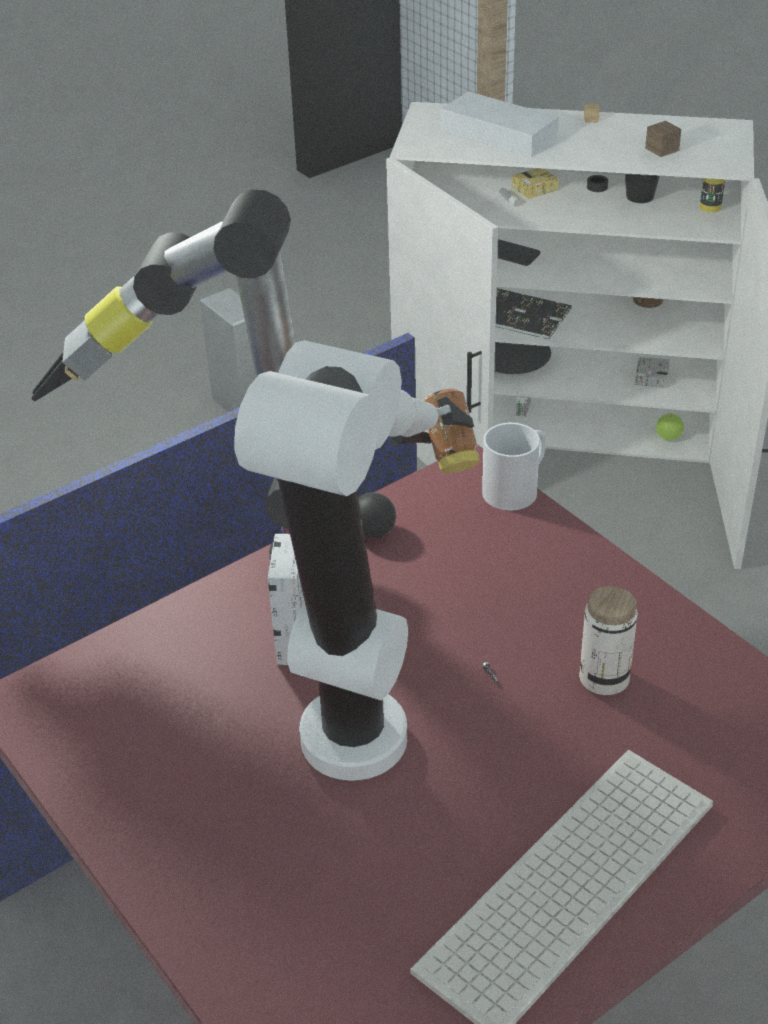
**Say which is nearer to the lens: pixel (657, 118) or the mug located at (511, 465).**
mug located at (511, 465)

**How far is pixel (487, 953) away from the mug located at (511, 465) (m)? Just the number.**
0.82

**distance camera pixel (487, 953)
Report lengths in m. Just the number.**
1.68

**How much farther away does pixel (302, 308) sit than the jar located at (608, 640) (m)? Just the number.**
2.12

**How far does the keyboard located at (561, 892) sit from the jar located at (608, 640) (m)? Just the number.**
0.35

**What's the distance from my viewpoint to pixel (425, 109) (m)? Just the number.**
3.28

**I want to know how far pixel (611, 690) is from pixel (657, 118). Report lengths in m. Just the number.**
1.68

